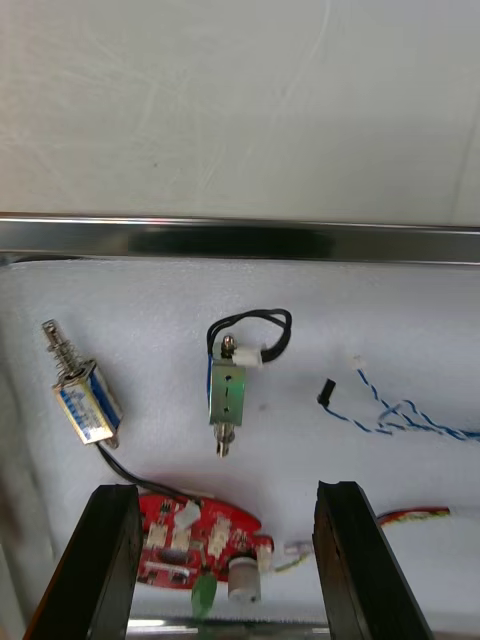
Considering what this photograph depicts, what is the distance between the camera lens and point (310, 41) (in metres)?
0.123

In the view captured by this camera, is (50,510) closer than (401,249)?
No

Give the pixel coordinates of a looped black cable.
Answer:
(286, 335)

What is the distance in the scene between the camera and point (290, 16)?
0.121 m

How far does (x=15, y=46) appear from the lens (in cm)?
12.2

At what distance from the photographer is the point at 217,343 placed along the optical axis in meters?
0.162

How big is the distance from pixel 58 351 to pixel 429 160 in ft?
0.506

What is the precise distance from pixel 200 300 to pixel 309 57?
0.091 metres

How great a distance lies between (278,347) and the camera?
163 millimetres

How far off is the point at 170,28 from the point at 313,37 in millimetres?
45

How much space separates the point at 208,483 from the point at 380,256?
0.440 feet

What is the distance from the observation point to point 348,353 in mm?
165

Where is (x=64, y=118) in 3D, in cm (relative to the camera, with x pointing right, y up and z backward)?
(-5.5, 6.4, -13.0)

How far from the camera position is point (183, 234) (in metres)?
0.115

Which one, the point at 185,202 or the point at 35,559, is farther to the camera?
the point at 35,559

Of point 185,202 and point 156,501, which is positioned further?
point 156,501

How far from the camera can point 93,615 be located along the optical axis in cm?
6.8

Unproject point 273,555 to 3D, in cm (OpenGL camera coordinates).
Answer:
(2.3, -13.3, -21.1)

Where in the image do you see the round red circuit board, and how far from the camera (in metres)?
(205, 539), 0.187 metres
